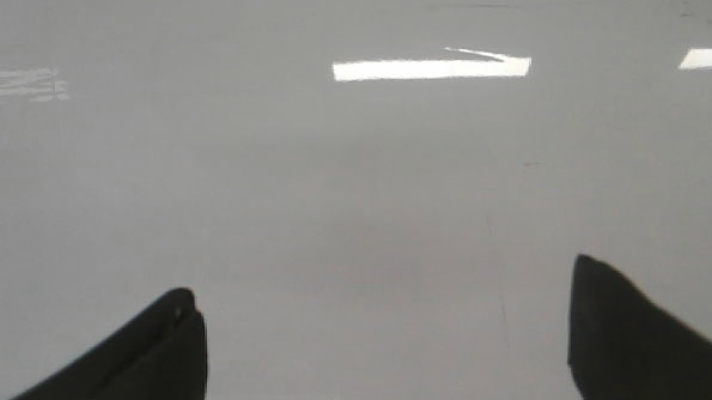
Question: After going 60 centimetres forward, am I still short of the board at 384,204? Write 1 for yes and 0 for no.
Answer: 0

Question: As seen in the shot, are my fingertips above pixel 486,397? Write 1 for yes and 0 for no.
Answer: 1

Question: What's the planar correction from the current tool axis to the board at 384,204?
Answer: 0.1 centimetres left, then 8.4 centimetres down

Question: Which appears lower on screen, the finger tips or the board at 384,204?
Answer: the finger tips

